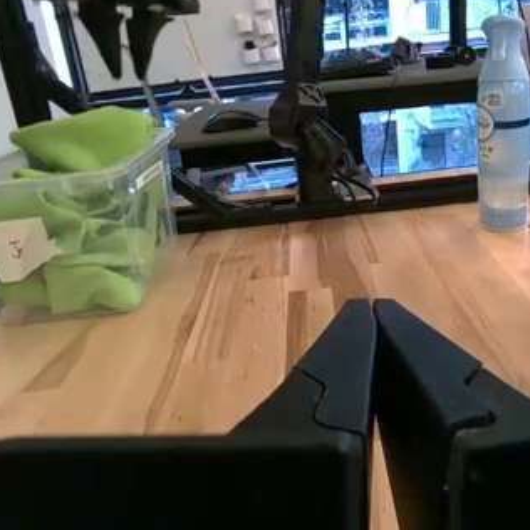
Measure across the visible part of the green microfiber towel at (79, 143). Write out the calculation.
Actual size: about 12.6 cm
Edge pixels: (30, 155), (152, 126)
Apparent size = sqrt((152 - 30)^2 + (155 - 126)^2) = 125 px
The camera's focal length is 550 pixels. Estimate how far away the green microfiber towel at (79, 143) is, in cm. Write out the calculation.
Depth = focal length * actual size / apparent size = 550 * 12.6 / 125 = 55.4 cm
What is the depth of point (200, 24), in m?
3.25
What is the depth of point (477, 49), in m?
1.26
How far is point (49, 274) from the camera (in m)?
0.52
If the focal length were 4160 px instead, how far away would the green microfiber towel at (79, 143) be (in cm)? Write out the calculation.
Depth = focal length * actual size / apparent size = 4160 * 12.6 / 125 = 419.3 cm
